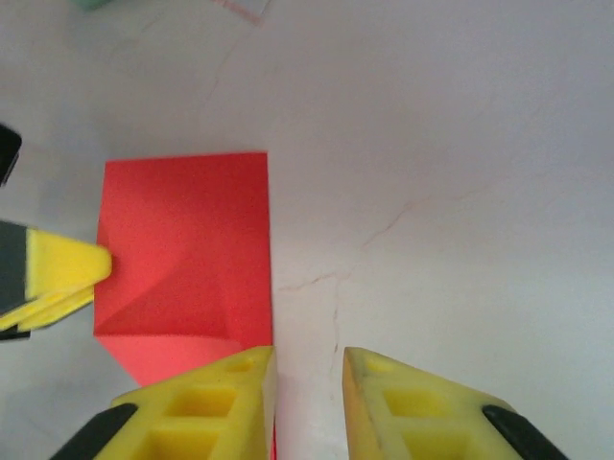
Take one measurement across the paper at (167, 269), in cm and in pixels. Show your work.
True size ≈ 9.0 cm
Edges: (112, 271), (268, 266)
Size in pixels = √((268 - 112)² + (271 - 266)²) = 156 px
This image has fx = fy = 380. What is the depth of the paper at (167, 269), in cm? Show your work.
Depth = focal length × true size / size in pixels = 380 × 9.0 / 156 = 21.9 cm
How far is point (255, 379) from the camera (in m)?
0.074
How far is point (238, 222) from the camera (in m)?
0.217
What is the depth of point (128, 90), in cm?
31.9
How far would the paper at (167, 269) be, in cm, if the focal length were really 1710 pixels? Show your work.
Depth = focal length × true size / size in pixels = 1710 × 9.0 / 156 = 98.7 cm
